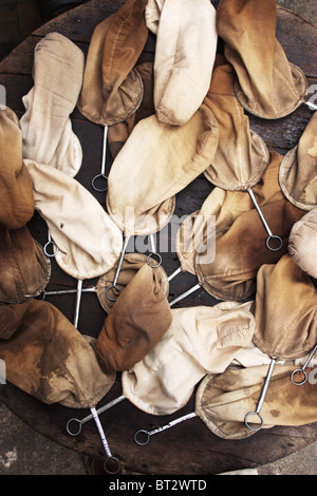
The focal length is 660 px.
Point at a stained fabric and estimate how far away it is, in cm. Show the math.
Location: (54, 105)
Opposite edges: (51, 165), (57, 33)
Size in the image = √((57 - 51)² + (165 - 33)²) = 132 px
Actual size ≈ 19.1 cm
Distance from the camera = focal length · actual size / size in the image = 660 · 19.1 / 132 = 95.5 cm
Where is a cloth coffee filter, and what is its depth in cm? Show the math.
Location: (159, 169)
Opposite edges: (116, 223), (209, 102)
Size in the image = √((209 - 116)² + (223 - 102)²) = 153 px
Actual size ≈ 21.9 cm
Distance from the camera = focal length · actual size / size in the image = 660 · 21.9 / 153 = 94.5 cm
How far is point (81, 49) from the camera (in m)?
0.977
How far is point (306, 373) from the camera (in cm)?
94.7
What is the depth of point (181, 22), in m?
0.947
